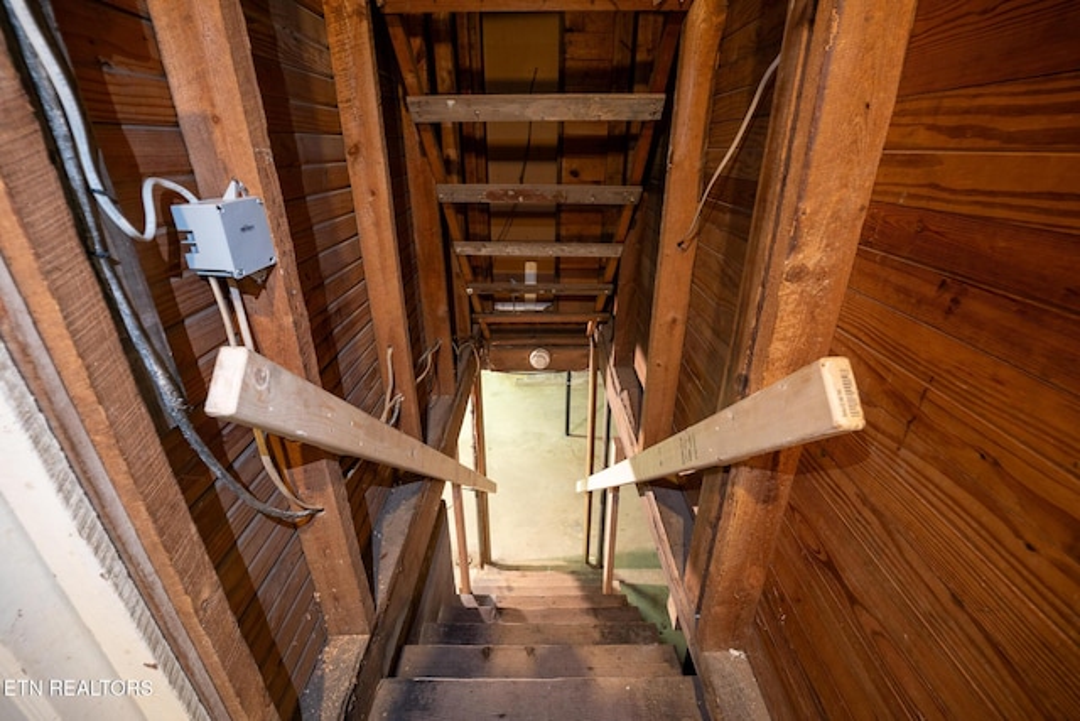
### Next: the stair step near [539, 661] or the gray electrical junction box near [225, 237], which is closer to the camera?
The gray electrical junction box.

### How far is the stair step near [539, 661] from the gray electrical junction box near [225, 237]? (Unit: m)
Approximately 1.267 m.

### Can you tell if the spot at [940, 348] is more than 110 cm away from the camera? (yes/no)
No.

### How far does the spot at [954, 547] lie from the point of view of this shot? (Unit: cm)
Approximately 61.4 cm.

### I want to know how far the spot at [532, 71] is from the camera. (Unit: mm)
Approximately 1868 mm.

